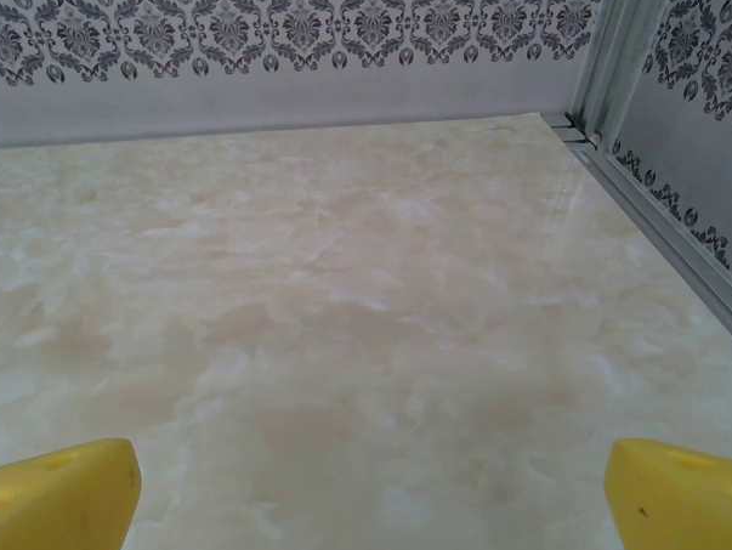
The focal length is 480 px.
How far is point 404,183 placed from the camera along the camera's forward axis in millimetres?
435

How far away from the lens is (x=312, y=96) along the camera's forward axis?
525 millimetres

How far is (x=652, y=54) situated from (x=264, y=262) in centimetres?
42.9

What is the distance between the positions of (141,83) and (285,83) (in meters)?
0.15

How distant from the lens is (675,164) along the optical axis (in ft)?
1.47

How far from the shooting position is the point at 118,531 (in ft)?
0.29

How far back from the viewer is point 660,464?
0.08 meters

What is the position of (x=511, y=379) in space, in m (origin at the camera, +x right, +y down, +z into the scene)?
(0.087, 0.062, 0.283)

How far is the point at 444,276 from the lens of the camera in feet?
1.15

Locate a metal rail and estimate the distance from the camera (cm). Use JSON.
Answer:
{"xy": [663, 217], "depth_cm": 43.4}

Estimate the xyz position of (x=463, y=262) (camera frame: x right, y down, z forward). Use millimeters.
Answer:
(73, -9, 359)

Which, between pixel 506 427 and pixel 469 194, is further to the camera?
pixel 469 194

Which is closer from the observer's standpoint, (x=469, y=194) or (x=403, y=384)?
(x=403, y=384)

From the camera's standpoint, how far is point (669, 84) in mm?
447

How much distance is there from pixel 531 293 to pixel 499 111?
31.4 cm

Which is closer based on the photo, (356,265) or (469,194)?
(356,265)

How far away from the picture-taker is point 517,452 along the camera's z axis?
0.25 metres

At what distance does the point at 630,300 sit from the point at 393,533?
0.762 feet
